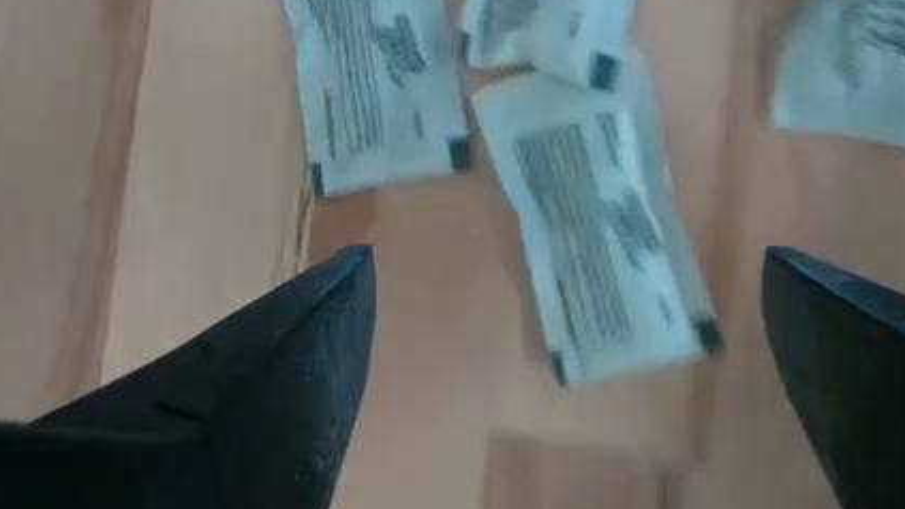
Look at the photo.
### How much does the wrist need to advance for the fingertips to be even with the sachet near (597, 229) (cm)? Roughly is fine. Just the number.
3

